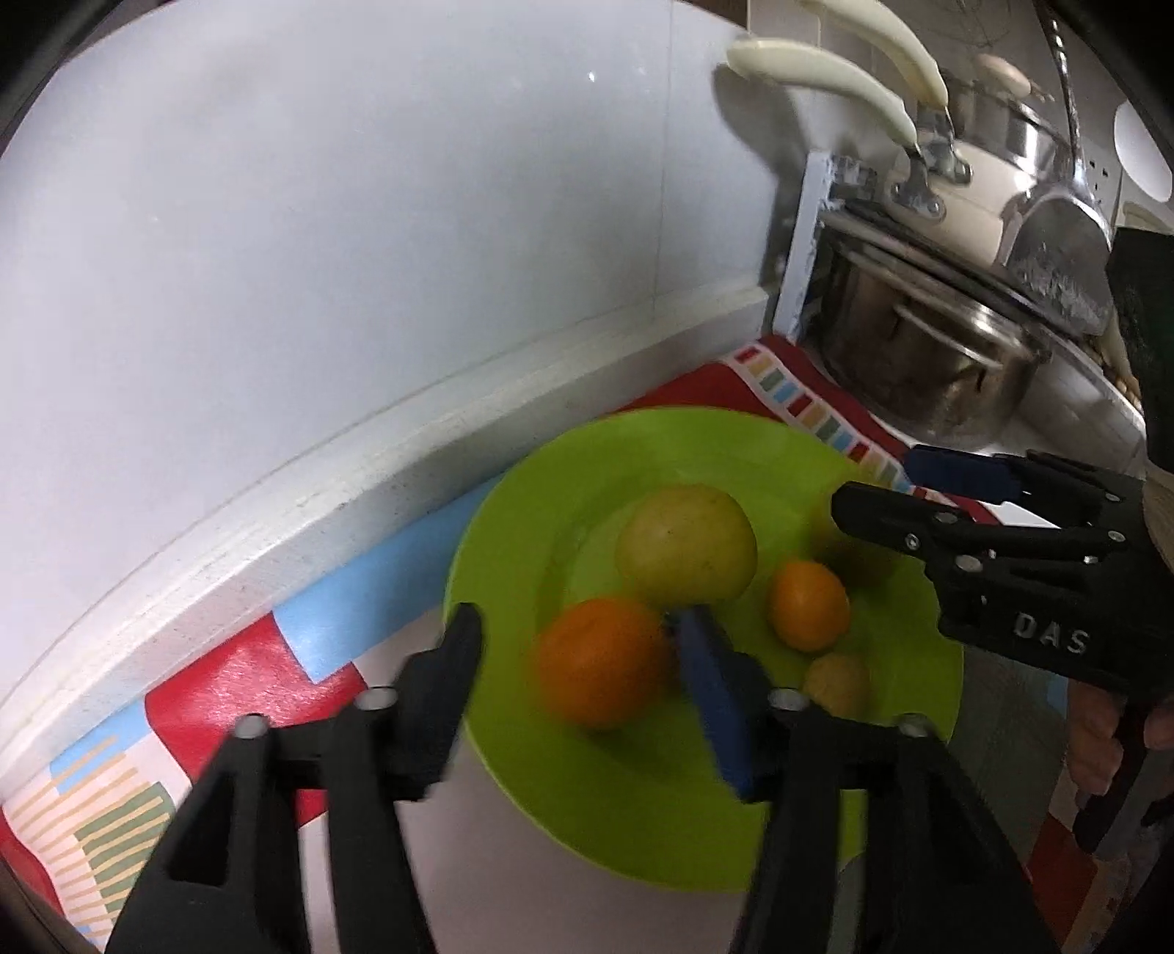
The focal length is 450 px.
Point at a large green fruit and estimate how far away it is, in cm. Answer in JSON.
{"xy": [687, 548], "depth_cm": 14.4}
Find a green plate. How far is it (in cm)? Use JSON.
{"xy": [637, 796], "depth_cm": 11.8}
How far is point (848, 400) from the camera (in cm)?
27.4
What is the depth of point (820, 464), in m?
0.211
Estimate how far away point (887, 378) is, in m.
0.250
